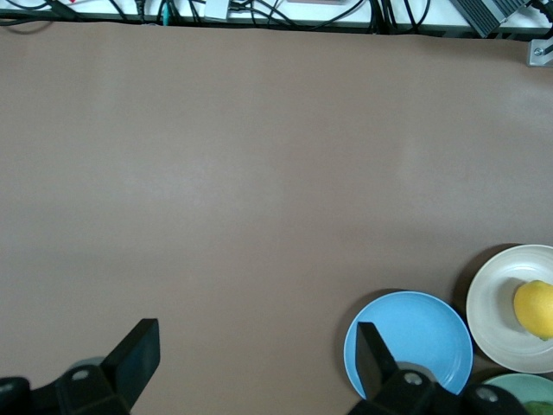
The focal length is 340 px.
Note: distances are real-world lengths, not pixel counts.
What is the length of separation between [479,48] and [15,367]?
37.29 inches

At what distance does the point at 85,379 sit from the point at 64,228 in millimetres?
559

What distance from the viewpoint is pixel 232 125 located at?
557 mm

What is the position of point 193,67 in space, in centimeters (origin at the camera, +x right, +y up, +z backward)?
(-14.3, 24.1, -56.1)

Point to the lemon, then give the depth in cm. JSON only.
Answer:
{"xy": [536, 309], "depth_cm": 47.0}

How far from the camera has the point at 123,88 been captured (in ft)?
1.862

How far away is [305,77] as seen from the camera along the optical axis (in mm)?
551

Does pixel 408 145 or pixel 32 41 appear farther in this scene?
pixel 32 41

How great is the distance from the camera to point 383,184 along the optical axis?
0.543m

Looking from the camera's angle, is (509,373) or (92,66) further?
(92,66)

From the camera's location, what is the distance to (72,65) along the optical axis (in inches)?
22.55

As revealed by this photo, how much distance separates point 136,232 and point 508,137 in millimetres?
630

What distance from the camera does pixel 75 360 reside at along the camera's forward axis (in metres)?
0.572

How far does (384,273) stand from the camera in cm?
54.2

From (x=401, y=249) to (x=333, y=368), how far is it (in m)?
0.224

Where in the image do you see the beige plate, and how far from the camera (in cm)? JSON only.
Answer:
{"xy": [492, 303], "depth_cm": 52.3}

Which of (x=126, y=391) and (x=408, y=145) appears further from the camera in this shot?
(x=408, y=145)

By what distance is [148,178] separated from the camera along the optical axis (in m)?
0.565

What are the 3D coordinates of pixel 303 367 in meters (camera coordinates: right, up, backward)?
(0.040, -0.257, -0.550)
